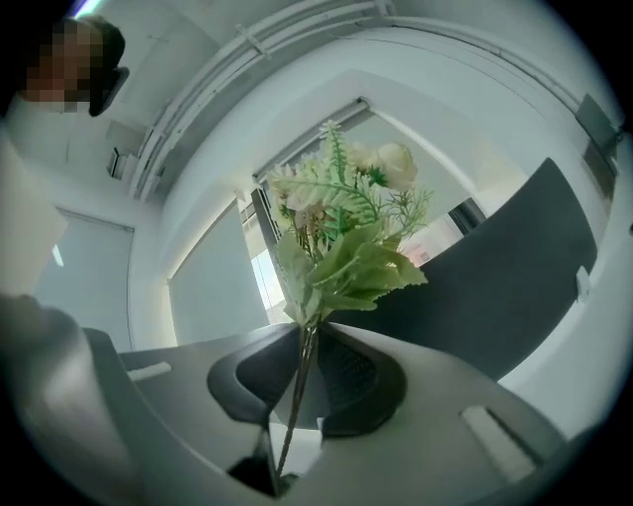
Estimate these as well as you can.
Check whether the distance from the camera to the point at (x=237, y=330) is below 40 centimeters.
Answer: No.
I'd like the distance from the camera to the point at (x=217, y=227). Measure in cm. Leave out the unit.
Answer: 76.9
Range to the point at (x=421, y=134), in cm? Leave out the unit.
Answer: 40.2
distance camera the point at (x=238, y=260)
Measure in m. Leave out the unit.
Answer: 0.633
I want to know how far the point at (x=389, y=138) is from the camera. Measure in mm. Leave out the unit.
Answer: 479
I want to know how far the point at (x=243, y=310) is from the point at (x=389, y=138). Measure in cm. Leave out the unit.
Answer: 92.3
